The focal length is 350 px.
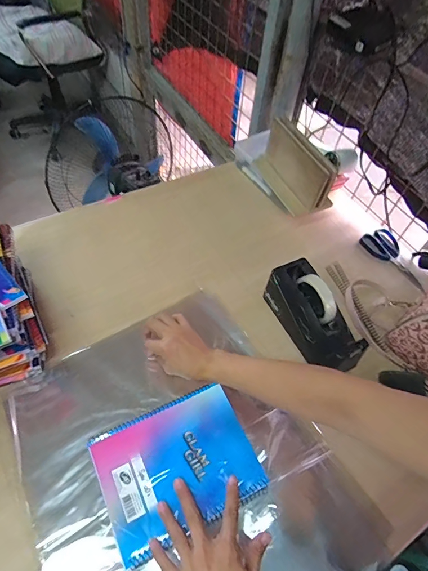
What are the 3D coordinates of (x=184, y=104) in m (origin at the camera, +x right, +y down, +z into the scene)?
(-0.131, -0.801, 1.557)

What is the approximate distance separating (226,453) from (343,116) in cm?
85.9

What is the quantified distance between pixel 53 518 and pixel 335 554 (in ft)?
1.768

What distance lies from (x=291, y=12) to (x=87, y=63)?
188.1cm

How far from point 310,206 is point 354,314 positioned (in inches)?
9.94

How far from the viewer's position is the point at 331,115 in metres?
0.949

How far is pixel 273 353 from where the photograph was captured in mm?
623

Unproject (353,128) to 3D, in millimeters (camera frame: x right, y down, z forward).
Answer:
(358, -403, 904)

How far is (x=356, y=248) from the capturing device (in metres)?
0.841

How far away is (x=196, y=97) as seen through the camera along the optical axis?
4.695 feet

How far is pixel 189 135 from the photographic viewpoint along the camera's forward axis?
5.297 feet

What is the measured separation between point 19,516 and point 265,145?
84.9 centimetres

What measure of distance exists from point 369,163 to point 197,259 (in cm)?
51.3

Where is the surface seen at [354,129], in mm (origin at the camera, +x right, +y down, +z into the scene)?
(360, -399, 901)

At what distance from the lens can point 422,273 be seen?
813 millimetres

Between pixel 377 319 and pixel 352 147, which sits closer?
pixel 377 319

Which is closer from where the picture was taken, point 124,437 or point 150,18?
point 124,437

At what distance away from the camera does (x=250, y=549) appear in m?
0.409

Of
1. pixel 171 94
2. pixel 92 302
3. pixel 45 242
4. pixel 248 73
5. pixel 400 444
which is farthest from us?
pixel 171 94

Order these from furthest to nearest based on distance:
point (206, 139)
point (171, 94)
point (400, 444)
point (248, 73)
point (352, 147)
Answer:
point (171, 94) → point (206, 139) → point (248, 73) → point (352, 147) → point (400, 444)

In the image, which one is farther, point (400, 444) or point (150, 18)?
point (150, 18)

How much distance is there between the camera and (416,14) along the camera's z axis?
0.690 metres

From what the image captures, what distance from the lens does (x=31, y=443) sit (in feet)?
1.760
